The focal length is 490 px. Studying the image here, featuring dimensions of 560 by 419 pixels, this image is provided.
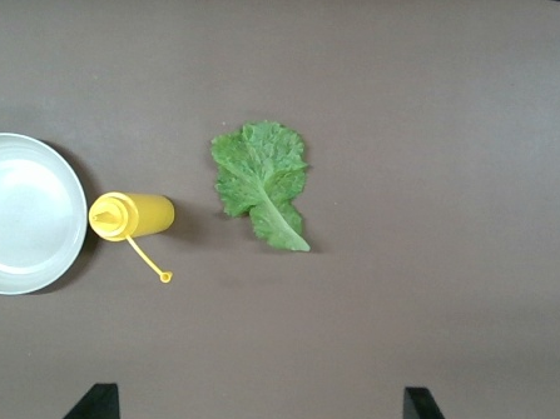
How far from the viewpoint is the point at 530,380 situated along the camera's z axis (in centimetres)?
58.9

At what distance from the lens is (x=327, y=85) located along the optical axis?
59.5 cm

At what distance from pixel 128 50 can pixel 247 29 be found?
15.0cm

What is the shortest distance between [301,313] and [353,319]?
66mm

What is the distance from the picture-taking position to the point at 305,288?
0.60 meters

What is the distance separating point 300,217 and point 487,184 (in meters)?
0.23

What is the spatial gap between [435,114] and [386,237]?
0.16 m

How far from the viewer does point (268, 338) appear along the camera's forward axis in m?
0.61

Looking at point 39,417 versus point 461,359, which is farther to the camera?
point 39,417

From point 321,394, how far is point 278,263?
0.581 ft

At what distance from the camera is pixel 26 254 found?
24.37 inches

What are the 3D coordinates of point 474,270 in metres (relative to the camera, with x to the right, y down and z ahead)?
(0.242, 0.076, 0.590)

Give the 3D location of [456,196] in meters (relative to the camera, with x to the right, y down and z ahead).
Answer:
(0.218, -0.015, 0.589)

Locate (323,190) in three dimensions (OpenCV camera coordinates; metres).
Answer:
(0.055, -0.023, 0.600)

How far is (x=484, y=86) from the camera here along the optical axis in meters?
0.58

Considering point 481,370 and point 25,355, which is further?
point 25,355

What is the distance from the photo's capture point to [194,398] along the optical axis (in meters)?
0.62

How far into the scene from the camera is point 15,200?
618 millimetres

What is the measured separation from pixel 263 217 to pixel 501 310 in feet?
1.04

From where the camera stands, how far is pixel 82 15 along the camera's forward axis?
0.61 m
